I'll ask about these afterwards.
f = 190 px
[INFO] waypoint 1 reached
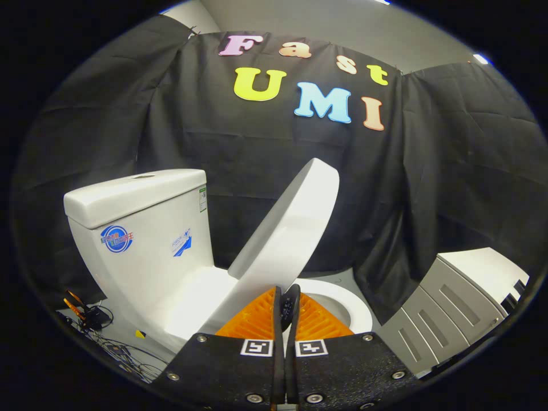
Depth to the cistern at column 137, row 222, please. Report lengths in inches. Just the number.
8.2
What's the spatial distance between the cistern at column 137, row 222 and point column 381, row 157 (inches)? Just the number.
49.2
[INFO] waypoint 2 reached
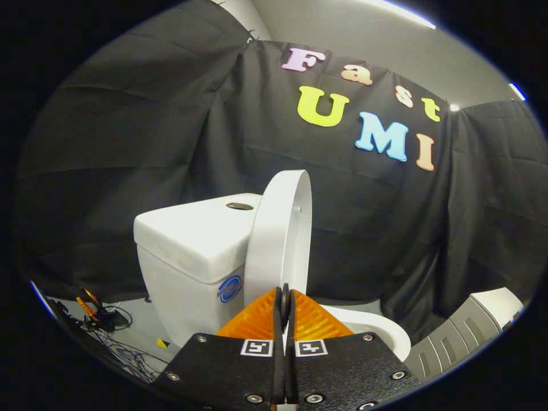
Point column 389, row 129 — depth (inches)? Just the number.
36.7
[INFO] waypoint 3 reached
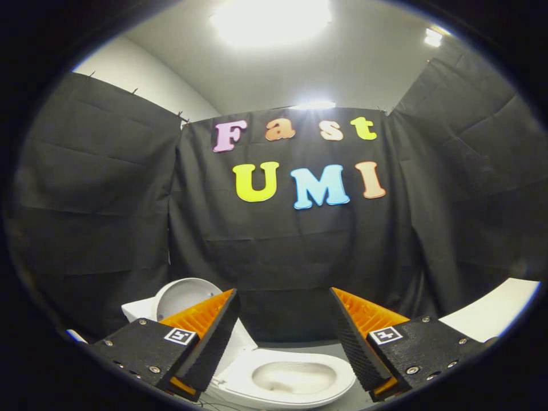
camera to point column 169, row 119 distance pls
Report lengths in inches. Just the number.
55.2
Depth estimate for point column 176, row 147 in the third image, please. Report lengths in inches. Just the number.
55.3
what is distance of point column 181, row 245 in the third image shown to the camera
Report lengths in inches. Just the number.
42.9
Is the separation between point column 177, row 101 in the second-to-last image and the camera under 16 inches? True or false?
false
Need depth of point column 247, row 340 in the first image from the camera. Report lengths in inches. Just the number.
2.6
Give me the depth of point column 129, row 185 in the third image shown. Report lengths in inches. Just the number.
37.0
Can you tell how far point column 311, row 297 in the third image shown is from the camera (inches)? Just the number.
37.1
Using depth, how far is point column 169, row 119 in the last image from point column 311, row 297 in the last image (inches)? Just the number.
80.2
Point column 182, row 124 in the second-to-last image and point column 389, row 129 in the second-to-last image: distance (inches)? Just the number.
47.2
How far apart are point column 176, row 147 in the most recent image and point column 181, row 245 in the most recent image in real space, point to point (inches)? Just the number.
37.8
